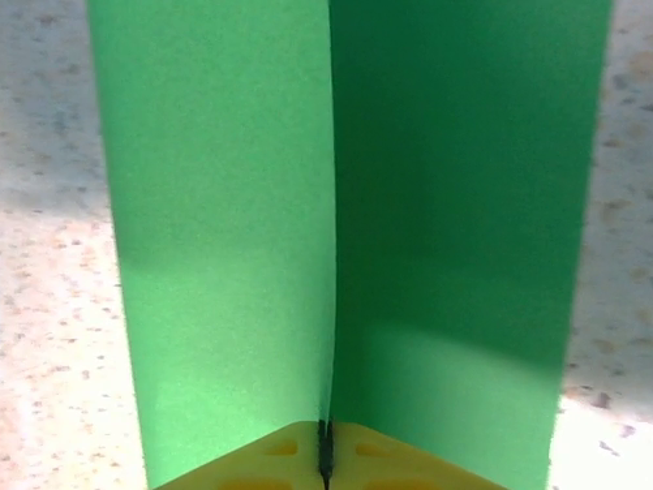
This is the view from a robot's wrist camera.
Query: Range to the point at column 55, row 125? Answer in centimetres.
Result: about 17.4 centimetres
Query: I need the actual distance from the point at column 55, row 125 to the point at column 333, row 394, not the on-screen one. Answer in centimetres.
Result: about 13.2 centimetres
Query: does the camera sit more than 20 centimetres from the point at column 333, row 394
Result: no
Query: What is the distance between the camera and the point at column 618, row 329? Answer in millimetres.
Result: about 95 millimetres
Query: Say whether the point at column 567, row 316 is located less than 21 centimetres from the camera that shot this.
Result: yes
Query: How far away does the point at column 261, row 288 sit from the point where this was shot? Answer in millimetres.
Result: about 139 millimetres
